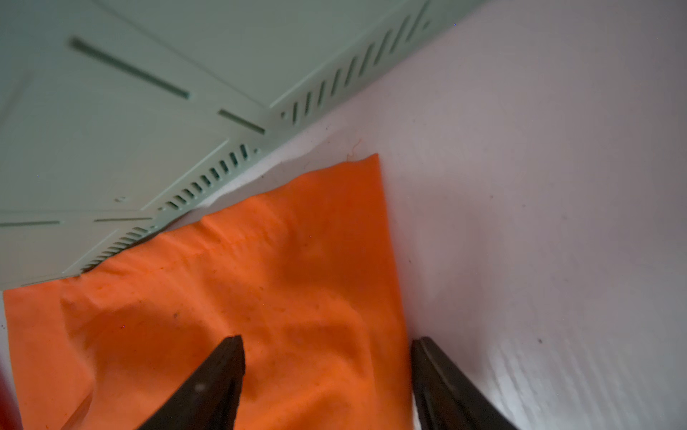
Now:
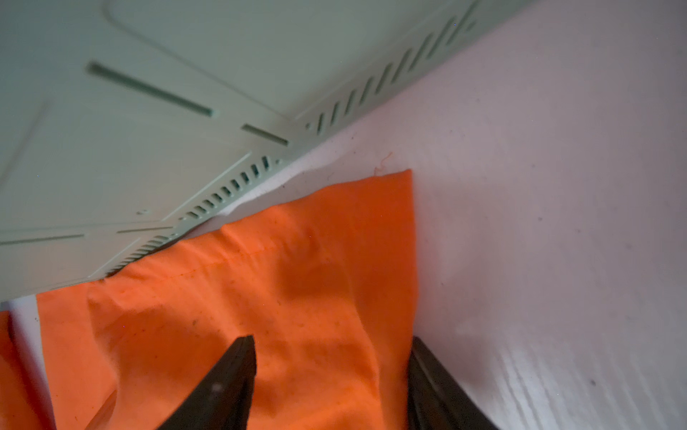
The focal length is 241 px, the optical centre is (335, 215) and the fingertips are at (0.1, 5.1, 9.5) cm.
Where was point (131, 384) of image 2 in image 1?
[109, 379]
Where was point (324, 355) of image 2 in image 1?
[304, 338]
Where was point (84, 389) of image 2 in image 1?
[56, 395]
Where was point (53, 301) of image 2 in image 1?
[22, 303]
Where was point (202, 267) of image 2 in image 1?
[183, 259]
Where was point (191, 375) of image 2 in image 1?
[171, 365]
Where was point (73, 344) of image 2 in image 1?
[44, 348]
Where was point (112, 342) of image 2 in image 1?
[88, 340]
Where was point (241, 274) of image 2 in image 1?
[222, 264]
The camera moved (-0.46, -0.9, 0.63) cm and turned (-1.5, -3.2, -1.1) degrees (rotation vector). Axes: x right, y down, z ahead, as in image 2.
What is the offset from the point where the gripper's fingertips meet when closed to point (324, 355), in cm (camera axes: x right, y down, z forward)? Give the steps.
Match in image 1: (304, 338)
Lens distortion: small
Without the rotation = (304, 338) rotated by (1.5, 3.2, 1.1) degrees = (316, 329)
Parallax in y = 329 - 355 = -26 px
Pixels from centre = 329 - 215 = 114 px
Depth = (focal length * move down - pixels from centre * move ahead) / parallax = (241 * (-0.9) - 114 * 0.63) / (-26) = (-216.9 - 71.82) / (-26) = -288.72 / (-26) = 11.1 cm
Right of the camera: about -0.5 cm
Down from the camera: about 6.0 cm
From the fingertips = (right, down, depth) - fingertips = (-0.5, 6.0, 11.1) - (0.1, 5.1, 9.5) = (-0.6, 0.9, 1.6) cm
Between the fingers? maybe
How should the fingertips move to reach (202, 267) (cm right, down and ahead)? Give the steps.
Match in image 1: (183, 259)
Lens distortion: small
Without the rotation = (183, 259) rotated by (1.5, 3.2, 1.1) degrees = (201, 249)
Parallax in y = 249 - 267 = -18 px
Pixels from centre = 249 - 215 = 34 px
Depth = (focal length * move down - pixels from centre * move ahead) / parallax = (241 * (-0.9) - 34 * 0.63) / (-18) = (-216.9 - 21.42) / (-18) = -238.32 / (-18) = 13.2 cm
Right of the camera = (x - centre x) * depth / focal length = (202 - 335) * 13.2 / 241 = -7.3 cm
Down from the camera = (y - centre y) * depth / focal length = (267 - 215) * 13.2 / 241 = 2.8 cm
From the fingertips = (right, down, depth) - fingertips = (-7.3, 2.8, 13.2) - (0.1, 5.1, 9.5) = (-7.4, -2.3, 3.7) cm
Between the fingers? no
